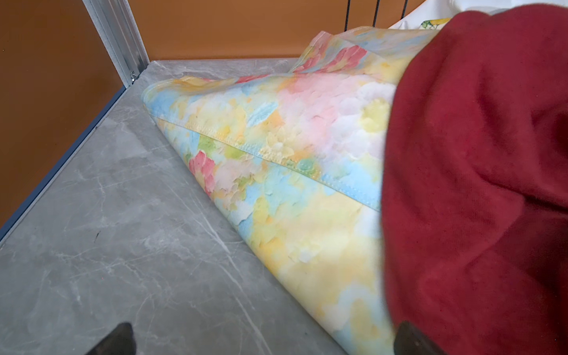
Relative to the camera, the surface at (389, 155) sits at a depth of 158 millimeters.
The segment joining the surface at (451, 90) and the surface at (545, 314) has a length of 107 millimeters.
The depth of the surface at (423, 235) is 144 millimeters.
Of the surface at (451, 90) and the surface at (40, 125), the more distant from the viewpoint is the surface at (40, 125).
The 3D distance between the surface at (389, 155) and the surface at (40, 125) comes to 375 millimeters.
